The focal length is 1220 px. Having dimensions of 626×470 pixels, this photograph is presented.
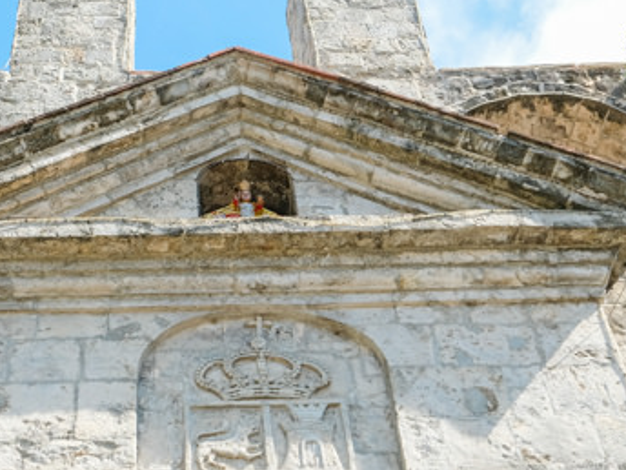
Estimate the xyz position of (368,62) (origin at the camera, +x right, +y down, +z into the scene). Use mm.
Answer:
(446, -1400, 10160)

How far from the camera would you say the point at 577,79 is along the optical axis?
10.5 meters

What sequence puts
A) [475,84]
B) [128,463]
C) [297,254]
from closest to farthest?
[128,463] < [297,254] < [475,84]

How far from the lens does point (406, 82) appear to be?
10092 millimetres

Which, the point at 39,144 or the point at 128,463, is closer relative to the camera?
the point at 128,463

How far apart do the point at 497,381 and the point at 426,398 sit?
0.40 metres

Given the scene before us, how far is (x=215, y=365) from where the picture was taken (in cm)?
638

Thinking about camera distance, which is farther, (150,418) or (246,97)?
(246,97)

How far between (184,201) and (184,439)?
1.73 meters

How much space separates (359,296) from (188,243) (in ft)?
3.23

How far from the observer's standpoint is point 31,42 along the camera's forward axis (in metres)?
10.2

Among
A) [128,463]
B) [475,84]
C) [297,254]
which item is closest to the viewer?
[128,463]

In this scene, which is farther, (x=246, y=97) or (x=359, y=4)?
(x=359, y=4)

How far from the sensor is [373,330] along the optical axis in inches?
258

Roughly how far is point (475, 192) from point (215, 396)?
2020mm

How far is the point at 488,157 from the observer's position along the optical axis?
7.22 meters

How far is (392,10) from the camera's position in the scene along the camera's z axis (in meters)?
10.7

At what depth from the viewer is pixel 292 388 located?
248 inches

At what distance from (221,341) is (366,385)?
2.68 feet

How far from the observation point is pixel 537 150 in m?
7.19

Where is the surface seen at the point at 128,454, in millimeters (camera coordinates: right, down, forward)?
(-892, 1059, 5807)

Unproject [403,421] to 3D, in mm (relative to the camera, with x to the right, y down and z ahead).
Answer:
(449, 932, 6096)

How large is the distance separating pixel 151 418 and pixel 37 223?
1.34 metres
